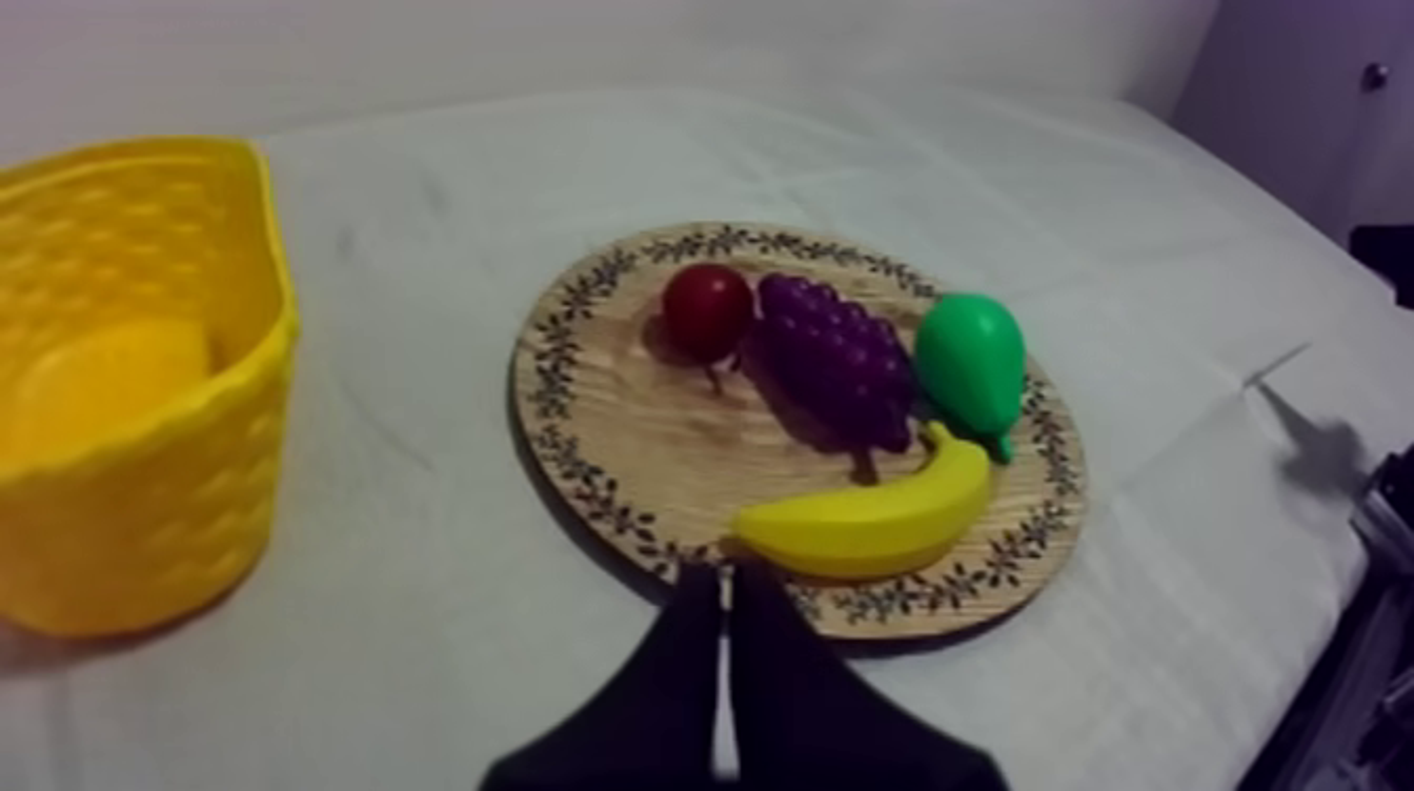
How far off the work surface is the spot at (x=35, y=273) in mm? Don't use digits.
Fifty-seven millimetres.
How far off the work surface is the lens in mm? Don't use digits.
Two hundred eighty-six millimetres.
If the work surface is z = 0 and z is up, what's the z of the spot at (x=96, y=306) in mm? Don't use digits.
Twenty-four millimetres.
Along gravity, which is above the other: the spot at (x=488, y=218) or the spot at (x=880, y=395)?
The spot at (x=880, y=395).
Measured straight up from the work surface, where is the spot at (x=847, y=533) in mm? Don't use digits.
Thirty-eight millimetres.
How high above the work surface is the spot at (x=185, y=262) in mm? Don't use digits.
Forty-one millimetres.
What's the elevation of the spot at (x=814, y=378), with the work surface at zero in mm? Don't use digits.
Thirty-three millimetres.
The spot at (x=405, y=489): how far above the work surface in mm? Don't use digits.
Zero millimetres.
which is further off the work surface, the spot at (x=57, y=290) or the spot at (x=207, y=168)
The spot at (x=207, y=168).
